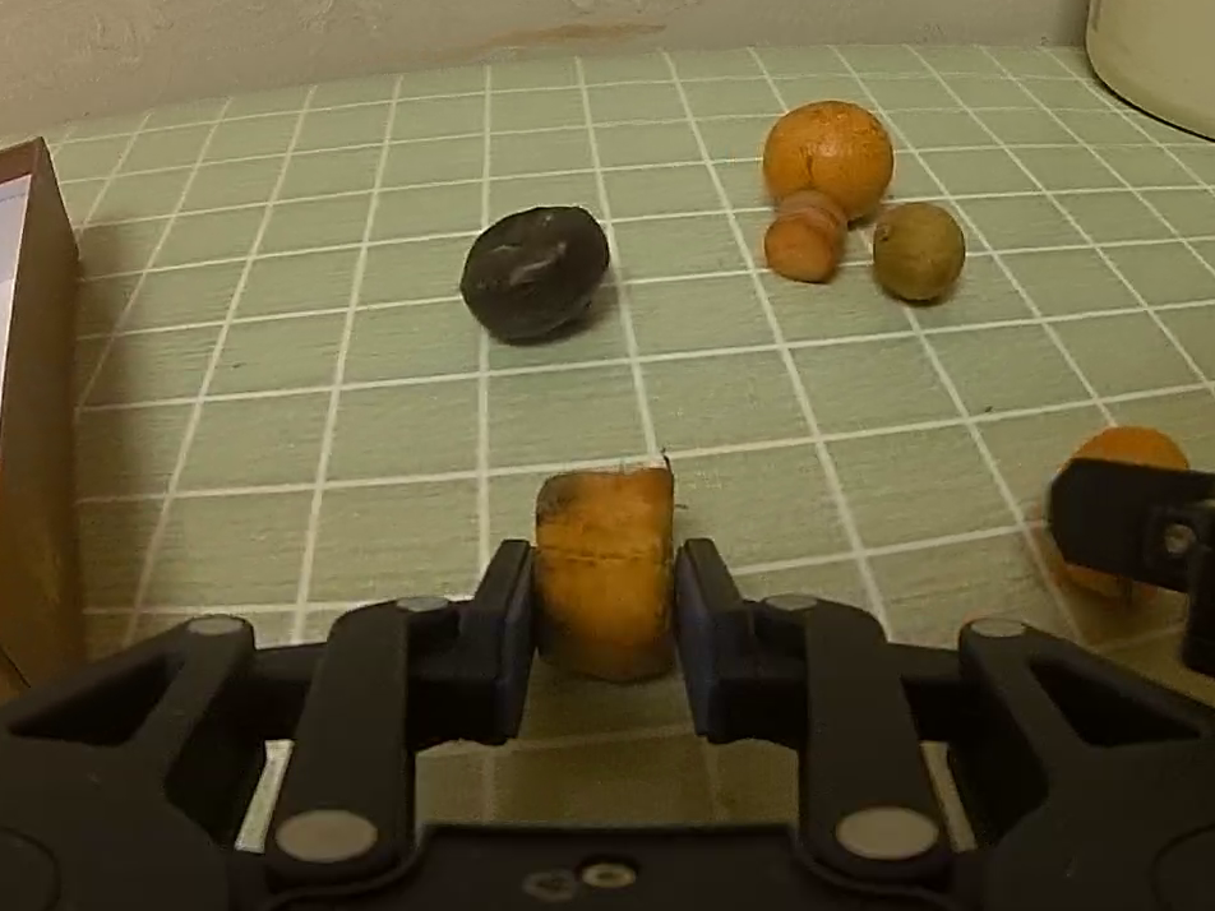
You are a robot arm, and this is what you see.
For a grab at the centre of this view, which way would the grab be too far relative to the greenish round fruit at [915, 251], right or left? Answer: Left
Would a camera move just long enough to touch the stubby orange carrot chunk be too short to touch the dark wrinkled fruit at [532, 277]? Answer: Yes
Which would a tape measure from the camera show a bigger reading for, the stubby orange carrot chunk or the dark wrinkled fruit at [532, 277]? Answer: The dark wrinkled fruit
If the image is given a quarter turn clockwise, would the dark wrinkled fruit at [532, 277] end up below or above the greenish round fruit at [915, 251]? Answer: Above
